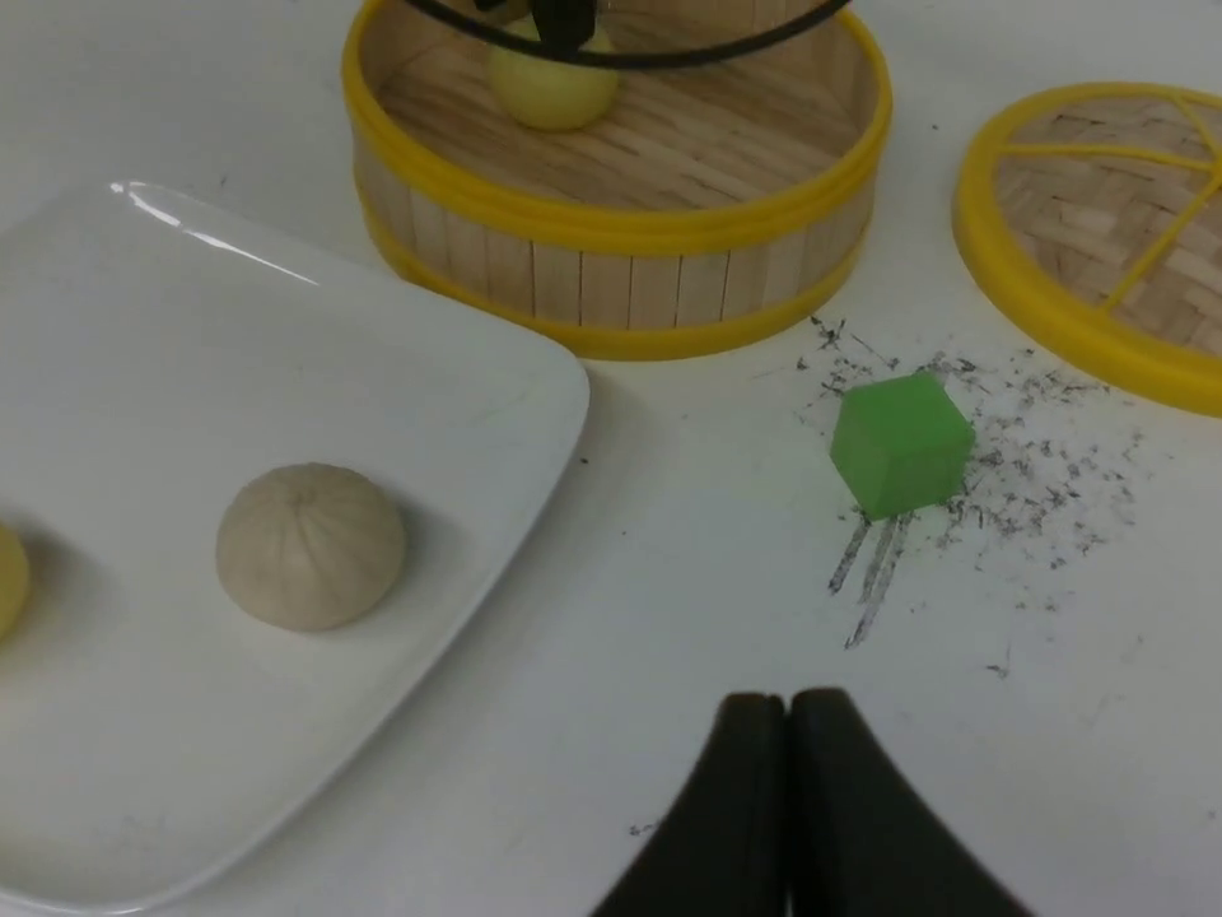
What sign is the off-white bun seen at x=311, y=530's horizontal offset from centre if leftward counts as positive, positive or negative?
Options: negative | positive

positive

If x were measured rightward from the left edge, which of the off-white bun and the image centre would have the higher x, the object or the centre?
Options: the object | the centre

the centre

To push the plate seen at x=153, y=354 aside, should the gripper travel along the right or left part of the frame?
Options: right | left

left

